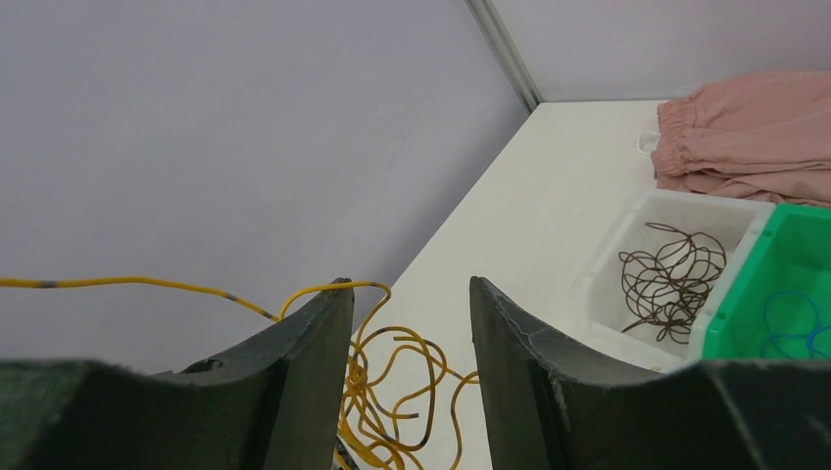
The left-right offset of the white bin at (637, 220) with respect to the end effector is 24.5 cm to the right.
The white bin at (637, 220) sits 45.9 cm from the camera.
